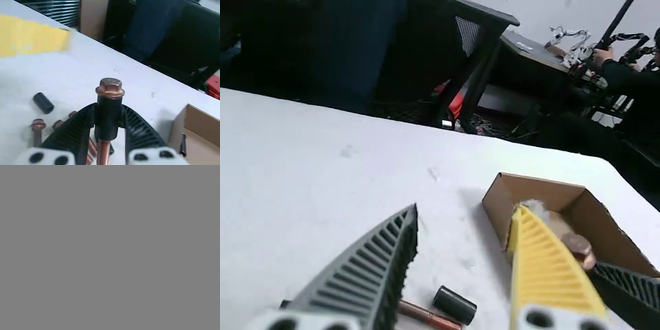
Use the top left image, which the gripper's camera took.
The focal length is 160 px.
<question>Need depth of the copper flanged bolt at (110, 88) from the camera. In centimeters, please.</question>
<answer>11.2 cm</answer>
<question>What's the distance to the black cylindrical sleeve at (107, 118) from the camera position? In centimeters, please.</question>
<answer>11.6 cm</answer>
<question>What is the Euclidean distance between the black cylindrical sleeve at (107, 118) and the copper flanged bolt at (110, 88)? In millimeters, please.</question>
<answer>23 mm</answer>
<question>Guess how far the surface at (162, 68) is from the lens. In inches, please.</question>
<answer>19.3 in</answer>
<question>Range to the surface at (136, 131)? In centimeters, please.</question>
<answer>9.5 cm</answer>
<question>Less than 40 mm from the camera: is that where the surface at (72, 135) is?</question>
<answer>Nope</answer>
